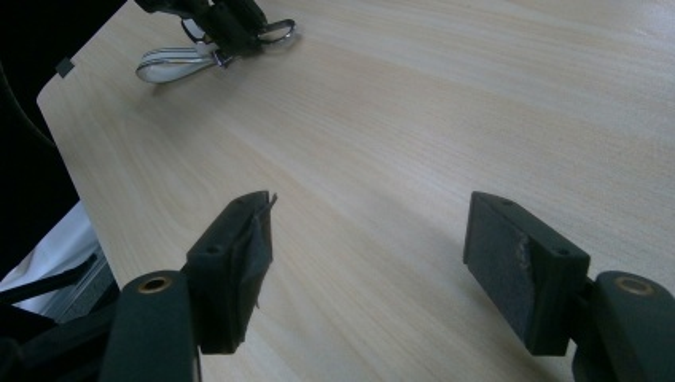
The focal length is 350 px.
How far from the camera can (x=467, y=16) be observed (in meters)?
0.18

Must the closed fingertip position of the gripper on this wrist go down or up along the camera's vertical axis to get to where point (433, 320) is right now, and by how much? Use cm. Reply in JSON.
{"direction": "down", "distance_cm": 4.0}

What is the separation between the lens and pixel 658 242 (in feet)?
0.35

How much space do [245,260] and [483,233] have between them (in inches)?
2.40

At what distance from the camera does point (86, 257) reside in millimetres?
1112

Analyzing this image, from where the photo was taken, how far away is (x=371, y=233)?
0.486ft

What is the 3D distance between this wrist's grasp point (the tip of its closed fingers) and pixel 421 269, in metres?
0.04

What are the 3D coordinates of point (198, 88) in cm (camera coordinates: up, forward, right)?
(7.9, 26.5, -10.7)

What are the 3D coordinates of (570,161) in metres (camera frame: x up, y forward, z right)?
(0.011, 0.127, 0.086)

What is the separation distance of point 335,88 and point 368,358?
14.2 cm

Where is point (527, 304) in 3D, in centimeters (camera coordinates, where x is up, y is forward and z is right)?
(-2.5, 7.4, 4.1)

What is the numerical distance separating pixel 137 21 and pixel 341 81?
32.8 cm

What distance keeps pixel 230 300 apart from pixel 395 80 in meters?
0.15

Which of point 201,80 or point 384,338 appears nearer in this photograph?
point 384,338

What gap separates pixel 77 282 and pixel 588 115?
139.2 cm

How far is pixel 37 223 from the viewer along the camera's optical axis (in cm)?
114.9

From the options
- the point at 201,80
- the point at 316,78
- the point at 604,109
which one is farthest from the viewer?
the point at 201,80

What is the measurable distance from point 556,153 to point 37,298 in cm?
152.6

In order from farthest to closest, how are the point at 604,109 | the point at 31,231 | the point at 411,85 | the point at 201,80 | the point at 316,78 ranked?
the point at 31,231
the point at 201,80
the point at 316,78
the point at 411,85
the point at 604,109

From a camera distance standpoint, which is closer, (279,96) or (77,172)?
(279,96)

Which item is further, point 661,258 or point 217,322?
point 661,258

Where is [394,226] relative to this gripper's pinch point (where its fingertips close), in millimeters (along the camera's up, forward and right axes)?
(-9, 33, 15)

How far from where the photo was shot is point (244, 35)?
23.8cm

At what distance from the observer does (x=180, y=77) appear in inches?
10.82

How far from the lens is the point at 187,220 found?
0.20 m

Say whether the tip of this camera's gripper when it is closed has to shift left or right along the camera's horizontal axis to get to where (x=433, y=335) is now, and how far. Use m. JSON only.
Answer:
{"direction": "right", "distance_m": 0.025}

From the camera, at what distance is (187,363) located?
48 mm
